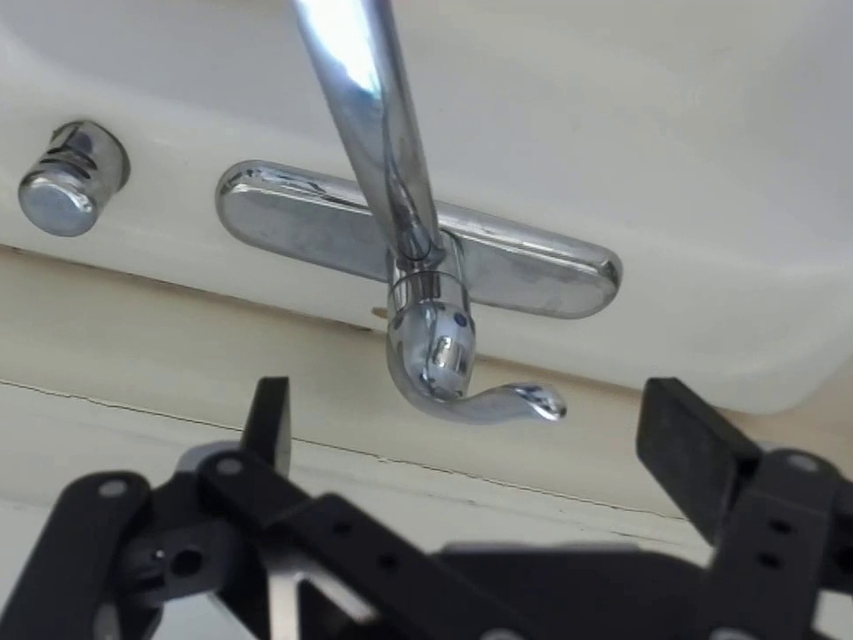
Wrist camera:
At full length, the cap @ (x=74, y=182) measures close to 68 mm.
